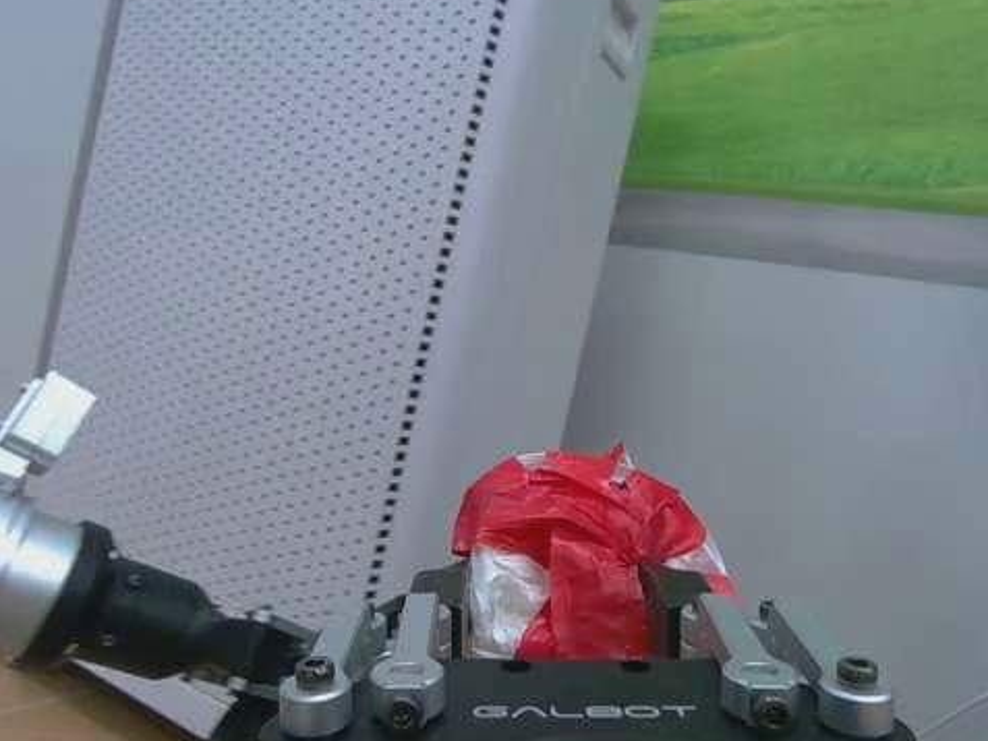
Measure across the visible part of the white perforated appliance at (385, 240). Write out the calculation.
True size ≈ 60.0 cm
Opposite edges: (84, 177), (593, 284)
Size in the image = √((593 - 84)² + (284 - 177)²) = 520 px
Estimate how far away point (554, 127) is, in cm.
75.7
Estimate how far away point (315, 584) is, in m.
0.732
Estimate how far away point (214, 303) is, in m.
0.818
